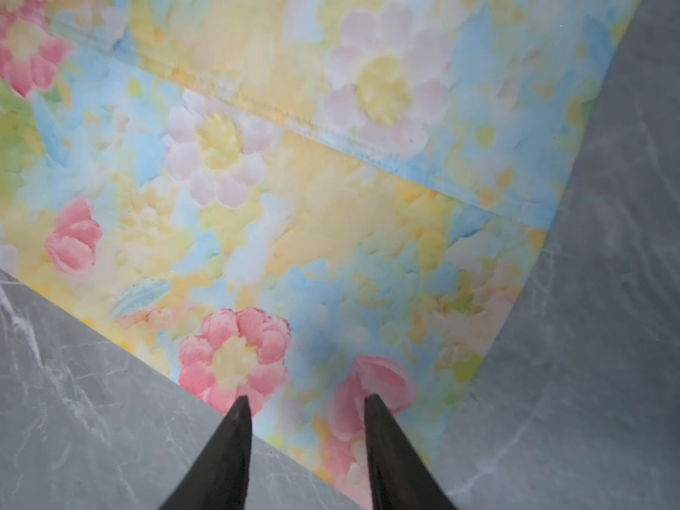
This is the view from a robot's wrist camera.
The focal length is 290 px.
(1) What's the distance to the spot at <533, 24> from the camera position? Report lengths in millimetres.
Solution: 117 mm.
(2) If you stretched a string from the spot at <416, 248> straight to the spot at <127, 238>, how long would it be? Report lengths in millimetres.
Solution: 134 mm.
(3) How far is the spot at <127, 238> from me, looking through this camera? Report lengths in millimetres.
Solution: 127 mm.
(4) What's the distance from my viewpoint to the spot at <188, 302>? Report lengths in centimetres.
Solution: 13.0 cm.
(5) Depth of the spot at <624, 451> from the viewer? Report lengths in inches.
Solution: 5.0 in.
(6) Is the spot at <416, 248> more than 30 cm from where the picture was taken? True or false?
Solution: False.
